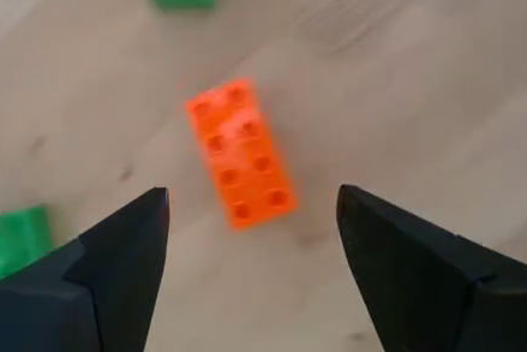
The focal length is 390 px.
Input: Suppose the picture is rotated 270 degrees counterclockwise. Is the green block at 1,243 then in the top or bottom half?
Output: top
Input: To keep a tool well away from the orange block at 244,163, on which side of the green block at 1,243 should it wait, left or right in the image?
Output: left
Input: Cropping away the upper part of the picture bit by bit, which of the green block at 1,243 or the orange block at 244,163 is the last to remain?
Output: the green block
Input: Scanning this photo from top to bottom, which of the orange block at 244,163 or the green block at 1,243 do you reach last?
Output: the green block
